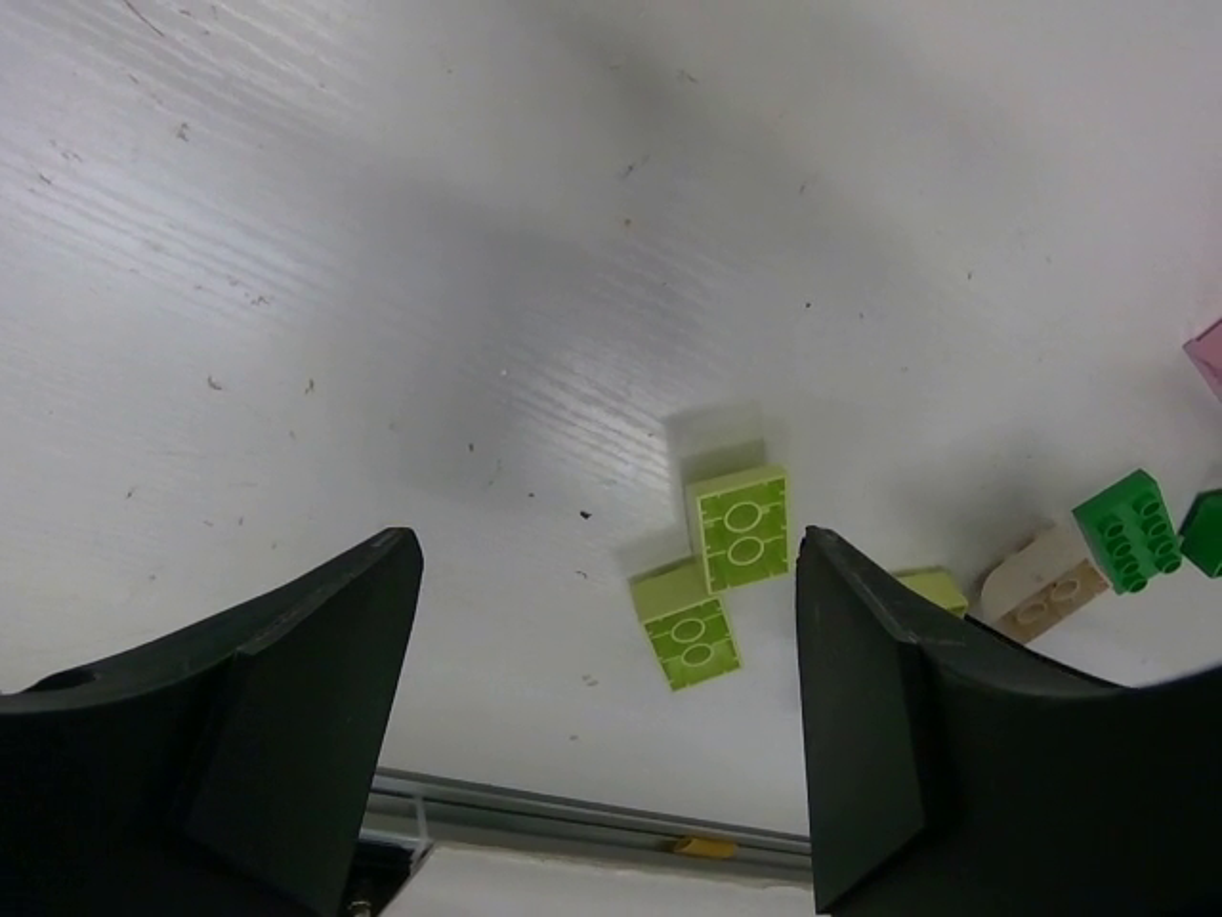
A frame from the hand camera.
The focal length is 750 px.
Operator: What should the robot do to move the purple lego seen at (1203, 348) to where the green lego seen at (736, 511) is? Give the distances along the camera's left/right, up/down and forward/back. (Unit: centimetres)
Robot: left: 17 cm, down: 6 cm and back: 2 cm
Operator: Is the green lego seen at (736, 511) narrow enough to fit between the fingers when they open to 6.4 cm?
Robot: yes
